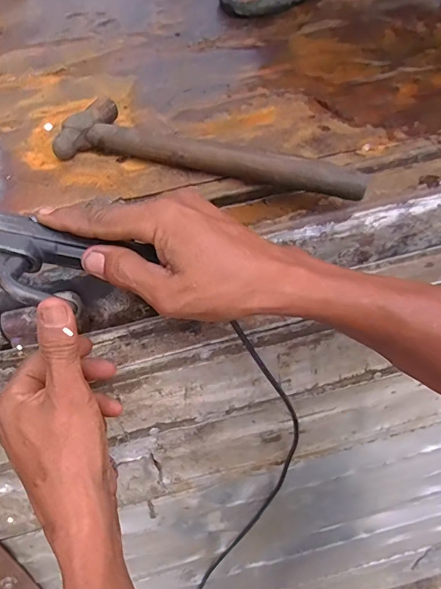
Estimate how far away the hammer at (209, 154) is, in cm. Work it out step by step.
Opposite edges: (57, 134), (366, 176)
Physical size across the line of sight ≈ 28.5 cm
Apparent size = √((366 - 57)² + (176 - 134)²) = 312 px
Focal length ≈ 420 px
Depth = focal length × physical size / apparent size = 420 × 28.5 / 312 = 38.4 cm
